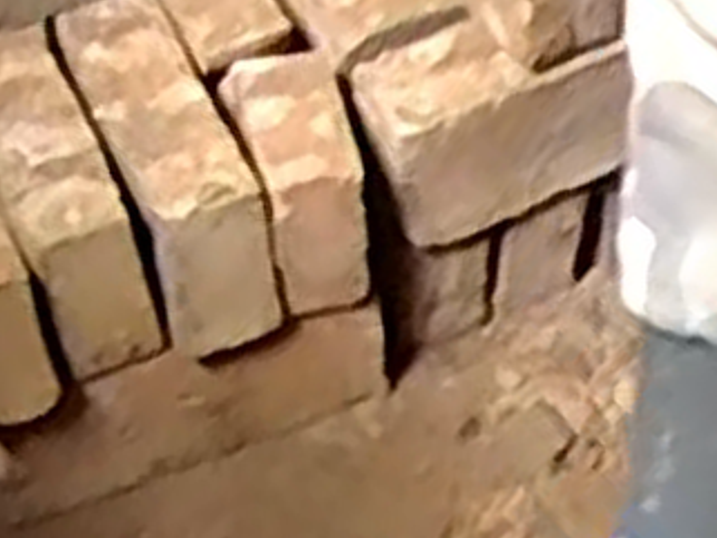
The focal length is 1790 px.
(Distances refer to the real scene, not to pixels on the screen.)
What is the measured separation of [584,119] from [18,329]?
1.122 feet

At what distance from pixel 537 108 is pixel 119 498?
34.8cm

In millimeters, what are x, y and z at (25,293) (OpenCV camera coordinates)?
(-174, 13, 937)

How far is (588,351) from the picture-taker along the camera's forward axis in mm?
1123

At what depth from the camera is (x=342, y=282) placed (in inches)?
40.27

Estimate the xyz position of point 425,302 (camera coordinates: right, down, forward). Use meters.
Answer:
(0.042, 0.021, 1.126)

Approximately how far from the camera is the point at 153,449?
107.9 centimetres

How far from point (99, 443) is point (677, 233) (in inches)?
27.65

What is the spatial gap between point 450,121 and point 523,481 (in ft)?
0.739

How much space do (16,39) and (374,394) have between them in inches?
12.09

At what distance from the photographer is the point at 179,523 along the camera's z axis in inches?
42.50

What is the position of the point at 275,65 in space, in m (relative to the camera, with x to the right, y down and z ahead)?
(-0.047, -0.115, 1.023)

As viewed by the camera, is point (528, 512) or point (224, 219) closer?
point (224, 219)

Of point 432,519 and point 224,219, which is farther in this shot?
point 432,519

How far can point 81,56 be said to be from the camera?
41.07 inches

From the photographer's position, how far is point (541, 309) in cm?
116.3

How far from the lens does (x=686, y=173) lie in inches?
15.24

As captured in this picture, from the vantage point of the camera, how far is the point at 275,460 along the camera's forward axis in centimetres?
110.8

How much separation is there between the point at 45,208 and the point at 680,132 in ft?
2.045

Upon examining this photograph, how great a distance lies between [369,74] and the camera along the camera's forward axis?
1.019m
